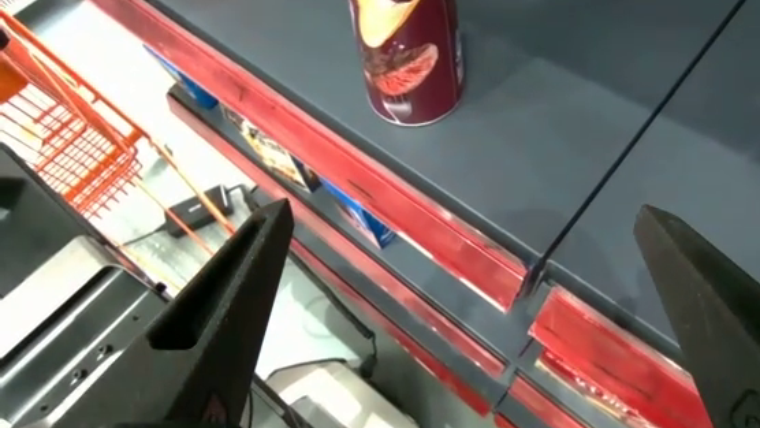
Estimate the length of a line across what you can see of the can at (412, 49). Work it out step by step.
Physical span ≈ 5.7 cm
Edge pixels: (361, 57), (460, 43)
Span in pixels = √((460 - 361)² + (57 - 43)²) = 100 px
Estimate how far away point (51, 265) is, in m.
0.407
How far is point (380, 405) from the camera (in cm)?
95.9
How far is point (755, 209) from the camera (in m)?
0.260
